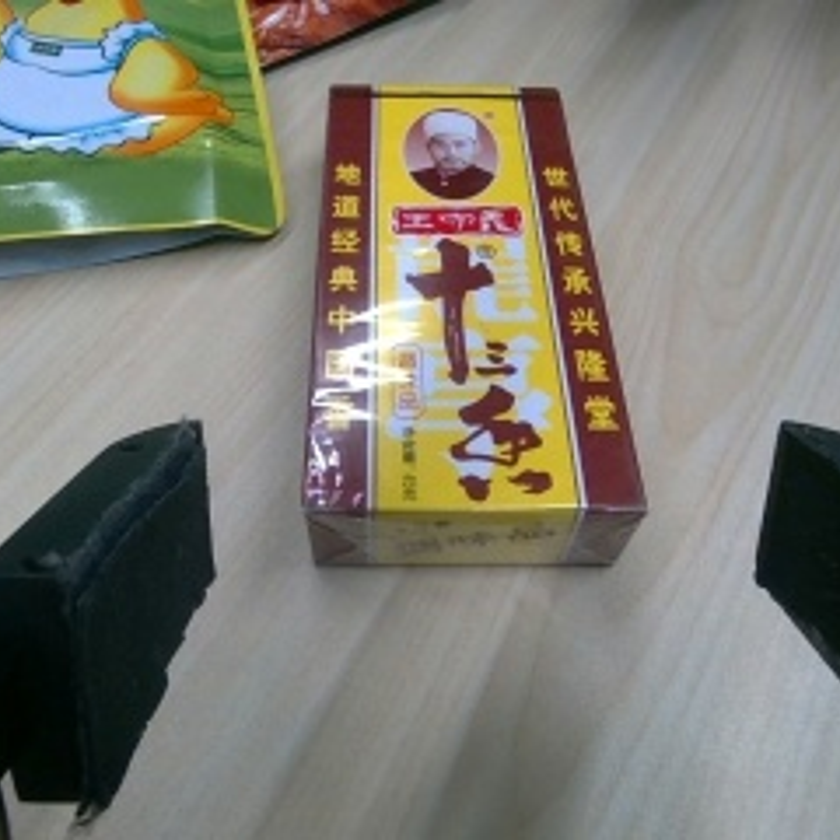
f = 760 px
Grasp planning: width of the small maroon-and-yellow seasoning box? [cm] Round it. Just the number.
6
